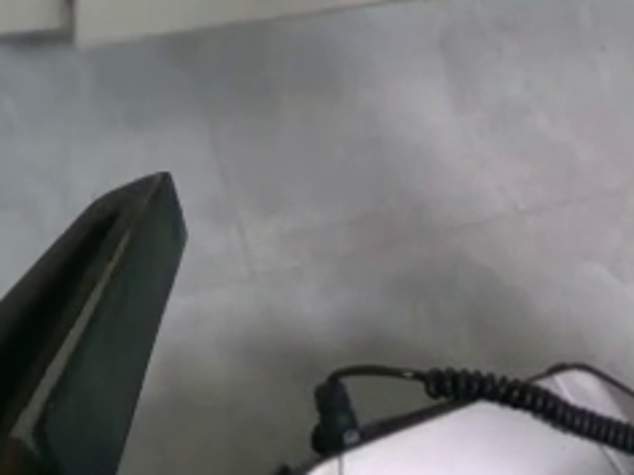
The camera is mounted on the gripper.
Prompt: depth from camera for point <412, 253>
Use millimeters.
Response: about 887 millimetres

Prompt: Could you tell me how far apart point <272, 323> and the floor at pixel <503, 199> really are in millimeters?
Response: about 290 millimetres

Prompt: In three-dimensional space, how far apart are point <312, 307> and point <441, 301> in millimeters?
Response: about 134 millimetres

